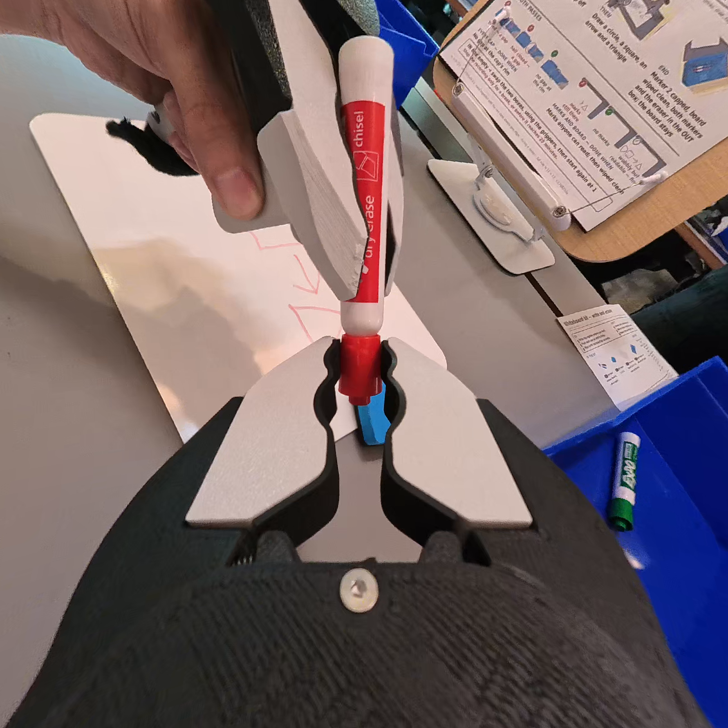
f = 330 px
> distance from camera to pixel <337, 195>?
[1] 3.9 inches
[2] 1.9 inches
1
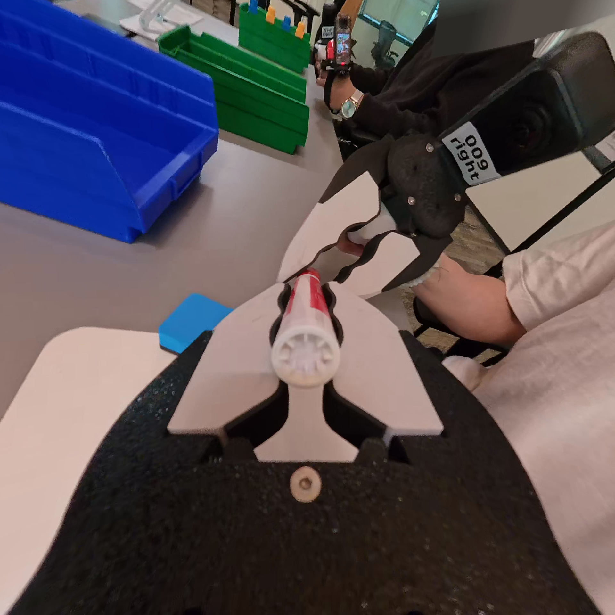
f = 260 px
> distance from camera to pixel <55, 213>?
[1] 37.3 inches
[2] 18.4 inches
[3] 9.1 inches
3
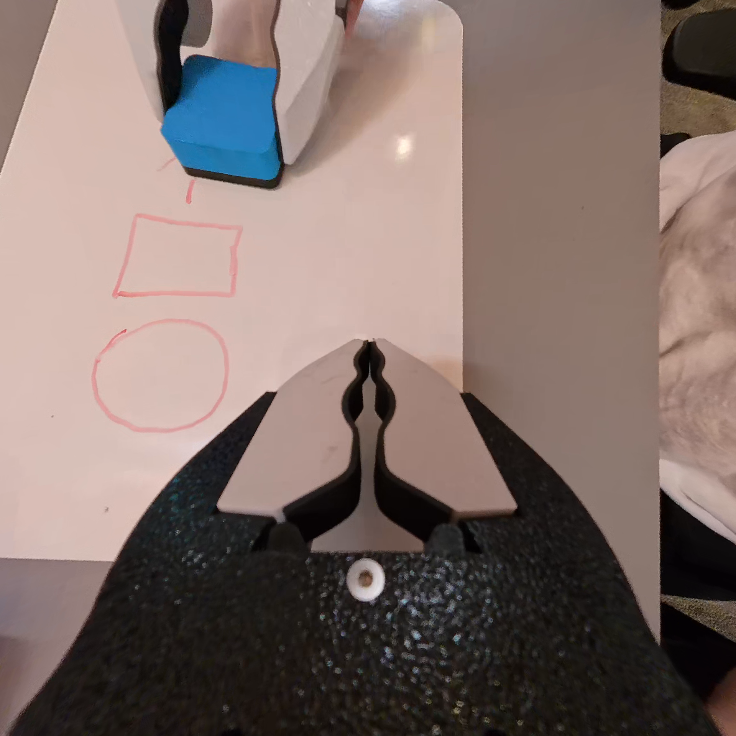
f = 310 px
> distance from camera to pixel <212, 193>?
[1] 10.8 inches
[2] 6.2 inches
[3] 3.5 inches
2
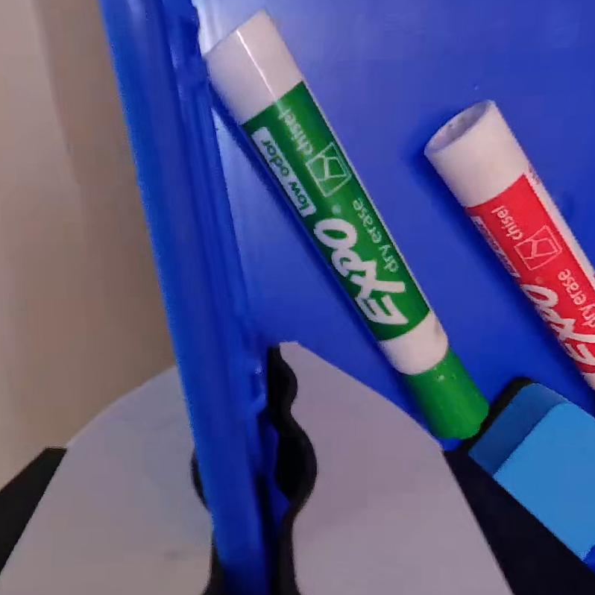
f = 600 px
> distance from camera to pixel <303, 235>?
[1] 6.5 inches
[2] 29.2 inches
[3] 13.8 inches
1
